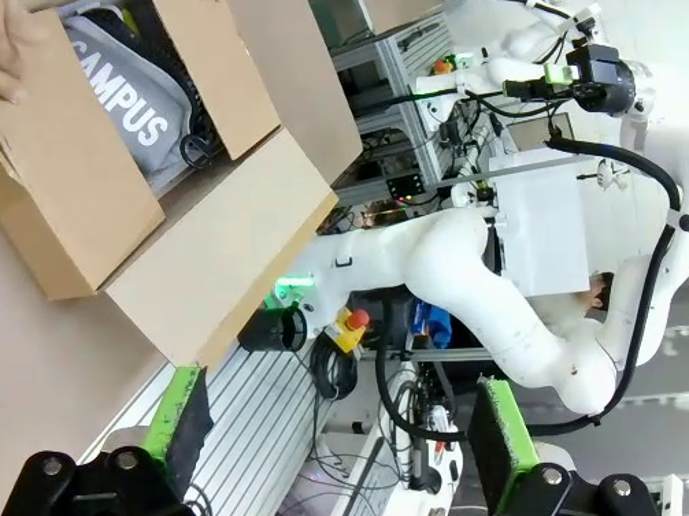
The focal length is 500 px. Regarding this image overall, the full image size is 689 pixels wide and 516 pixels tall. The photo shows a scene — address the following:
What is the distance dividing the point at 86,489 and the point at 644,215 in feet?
12.77

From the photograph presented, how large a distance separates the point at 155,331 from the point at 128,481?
13.35 inches

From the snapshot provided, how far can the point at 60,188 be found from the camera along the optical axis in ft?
1.18

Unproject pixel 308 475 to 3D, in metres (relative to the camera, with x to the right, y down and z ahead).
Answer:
(-0.073, 0.470, 1.004)

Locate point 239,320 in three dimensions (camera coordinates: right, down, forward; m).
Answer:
(-0.105, 0.063, 0.485)

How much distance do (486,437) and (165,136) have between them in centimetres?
47.0

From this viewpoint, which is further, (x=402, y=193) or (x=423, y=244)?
(x=402, y=193)

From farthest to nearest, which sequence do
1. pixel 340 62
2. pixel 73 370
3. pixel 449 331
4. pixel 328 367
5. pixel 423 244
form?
pixel 449 331 > pixel 340 62 > pixel 328 367 > pixel 423 244 > pixel 73 370

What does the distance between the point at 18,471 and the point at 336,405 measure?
0.81m

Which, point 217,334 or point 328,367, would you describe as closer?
point 217,334

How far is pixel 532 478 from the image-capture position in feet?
0.32

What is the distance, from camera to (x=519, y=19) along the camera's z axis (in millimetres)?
2783

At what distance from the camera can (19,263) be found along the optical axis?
40.9cm

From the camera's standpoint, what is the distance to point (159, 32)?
1.630 ft

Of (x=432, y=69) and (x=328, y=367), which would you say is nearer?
(x=328, y=367)

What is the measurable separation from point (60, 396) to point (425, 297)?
21.72 inches

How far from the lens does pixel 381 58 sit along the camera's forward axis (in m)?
1.71

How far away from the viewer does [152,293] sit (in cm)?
42.0

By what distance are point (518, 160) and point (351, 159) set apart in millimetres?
1208

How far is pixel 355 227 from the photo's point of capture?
2.45 meters

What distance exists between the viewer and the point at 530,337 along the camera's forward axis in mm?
752

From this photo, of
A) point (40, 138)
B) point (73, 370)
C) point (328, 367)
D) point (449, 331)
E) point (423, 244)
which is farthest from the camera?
point (449, 331)

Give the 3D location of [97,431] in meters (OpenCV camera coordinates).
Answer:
(-0.261, 0.186, 0.463)
